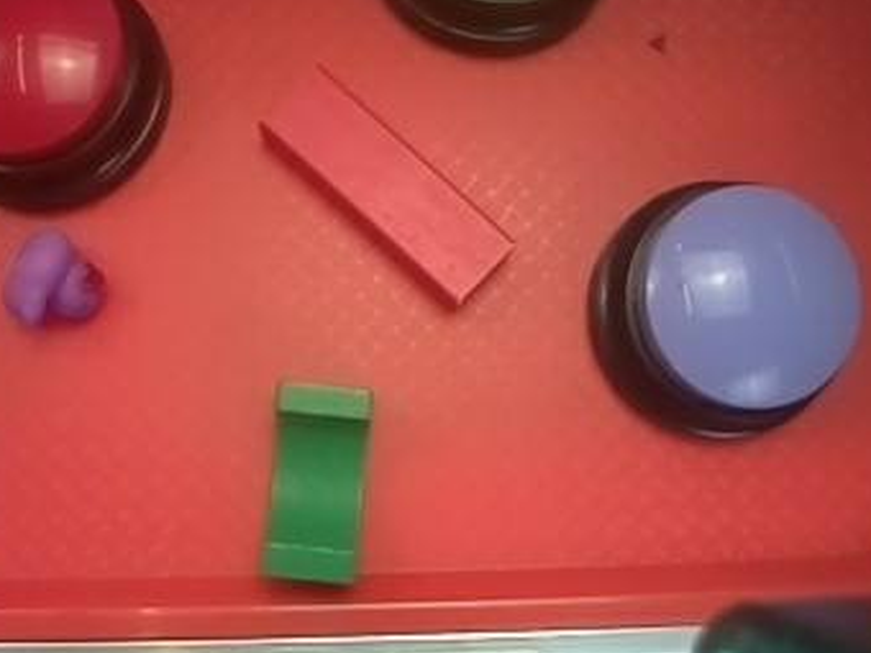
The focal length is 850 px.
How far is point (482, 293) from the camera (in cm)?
29.4
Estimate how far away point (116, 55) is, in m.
0.27
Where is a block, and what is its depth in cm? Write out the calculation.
Location: (318, 485)
Endpoints: (307, 583), (328, 387)
Apparent span = sqrt((328 - 307)**2 + (583 - 387)**2) = 197 px
Real span ~ 6.1 cm
Distance = focal length * real span / apparent span = 850 * 6.1 / 197 = 26.3 cm
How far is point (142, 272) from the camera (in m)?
0.29
